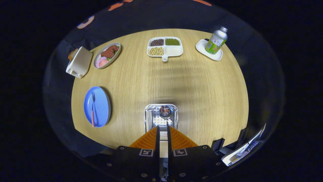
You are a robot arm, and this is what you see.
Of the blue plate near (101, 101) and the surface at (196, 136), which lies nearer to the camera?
the surface at (196, 136)
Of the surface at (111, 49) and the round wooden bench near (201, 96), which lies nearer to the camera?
the round wooden bench near (201, 96)
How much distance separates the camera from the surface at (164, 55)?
29.9 cm
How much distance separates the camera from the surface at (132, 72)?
31.6 cm
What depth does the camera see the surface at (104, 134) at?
27.8 cm
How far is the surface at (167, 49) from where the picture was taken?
30.6 cm
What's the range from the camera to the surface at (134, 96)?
29.6 cm
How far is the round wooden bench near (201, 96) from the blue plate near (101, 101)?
41.6 cm
